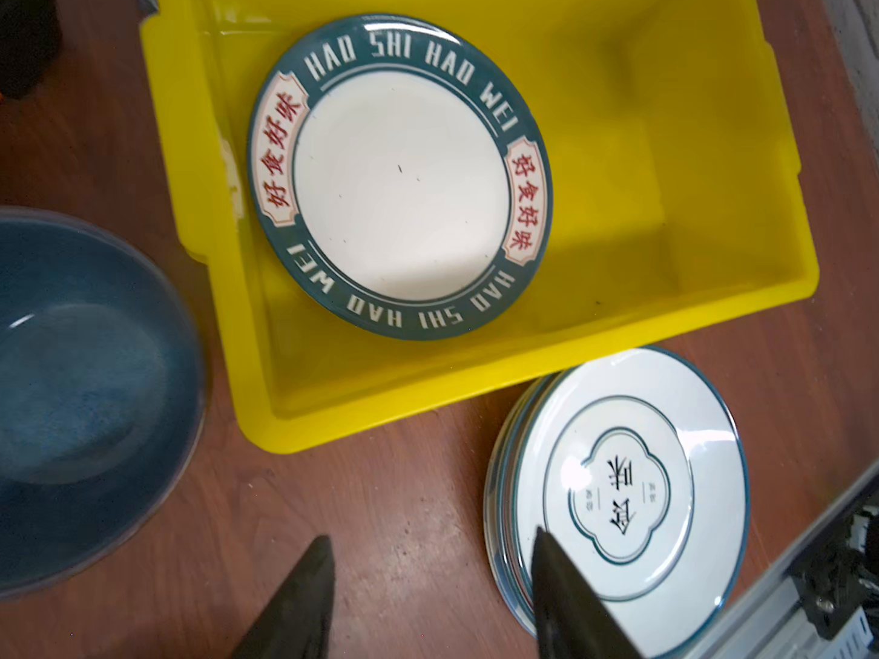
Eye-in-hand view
Question: On which side of the blue bowl @ (36, 377) do the gripper's jaws appear in the photo, left or right?
A) left
B) right
Answer: B) right

Question: Horizontally speaking, would a leftward step take the gripper away from the yellow bin @ (621, 31)?
A) No
B) Yes
Answer: B) Yes

Question: Please indicate whether the white green-rimmed plate @ (399, 167) is to the right or left of the gripper jaws in the image.
A) right
B) left
Answer: B) left

Question: Is the yellow bin @ (621, 31) farther from the camera than the blue bowl @ (36, 377)? Select farther if so, closer if not.
A) farther
B) closer
Answer: A) farther

Question: If the yellow bin @ (621, 31) is your reference, is the white green-rimmed plate @ (399, 167) up or down in this image?
A) up
B) down
Answer: B) down

Question: So if the arm pushes the gripper 6.4 in forward, do the fingertips end up past the white green-rimmed plate @ (399, 167) or not?
A) Yes
B) No
Answer: B) No

Question: To put the blue bowl @ (36, 377) at the yellow bin @ (621, 31), which way in the frame must it move? Select up or down.
A) up
B) down
Answer: A) up

